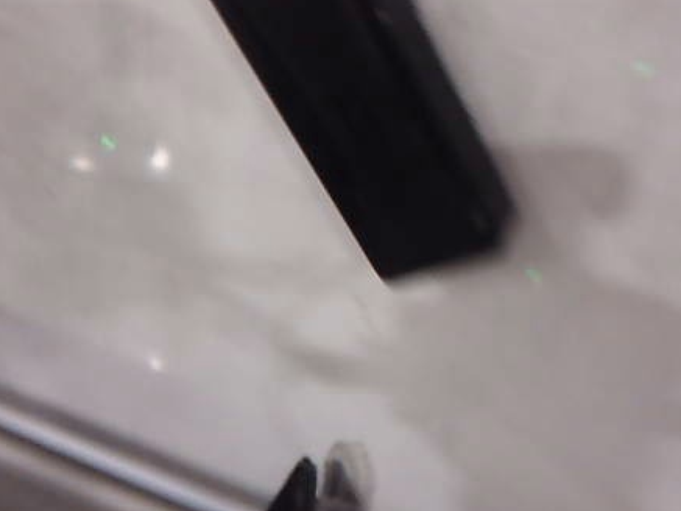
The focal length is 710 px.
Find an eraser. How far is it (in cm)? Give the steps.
Position in the image: (356, 83)
Endpoints: (291, 134), (438, 56)
Apparent size = sqrt((438 - 291)^2 + (134 - 56)^2) = 166 px
Physical size ≈ 5.7 cm
Depth = focal length * physical size / apparent size = 710 * 5.7 / 166 = 24.4 cm
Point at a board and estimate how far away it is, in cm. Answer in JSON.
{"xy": [680, 66], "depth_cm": 20.6}
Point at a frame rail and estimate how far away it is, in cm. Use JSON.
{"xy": [41, 433], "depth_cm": 40.4}
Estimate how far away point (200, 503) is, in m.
0.39
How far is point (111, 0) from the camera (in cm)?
25.0
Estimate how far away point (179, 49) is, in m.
0.25
